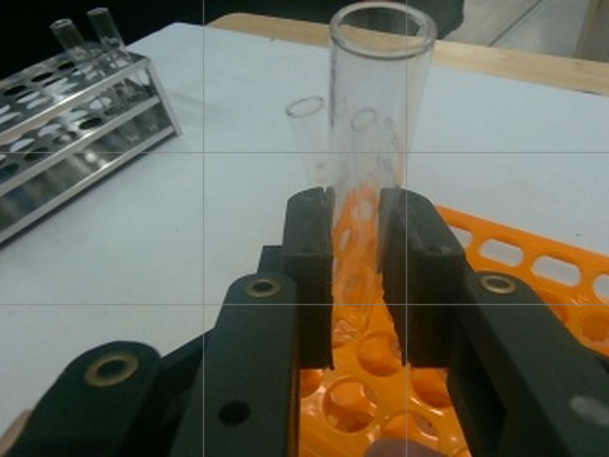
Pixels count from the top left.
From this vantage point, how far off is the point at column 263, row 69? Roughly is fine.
approximately 458 millimeters
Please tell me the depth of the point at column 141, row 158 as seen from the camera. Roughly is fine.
approximately 369 millimeters
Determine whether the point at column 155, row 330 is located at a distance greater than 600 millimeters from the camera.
no
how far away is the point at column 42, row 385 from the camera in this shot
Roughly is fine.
approximately 227 millimeters
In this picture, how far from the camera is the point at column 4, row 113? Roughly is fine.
approximately 307 millimeters
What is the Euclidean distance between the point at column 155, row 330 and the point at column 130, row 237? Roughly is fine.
approximately 88 millimeters
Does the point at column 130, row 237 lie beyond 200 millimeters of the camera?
yes
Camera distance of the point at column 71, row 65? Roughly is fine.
approximately 356 millimeters
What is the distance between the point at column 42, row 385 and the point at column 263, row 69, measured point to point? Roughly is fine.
approximately 361 millimeters
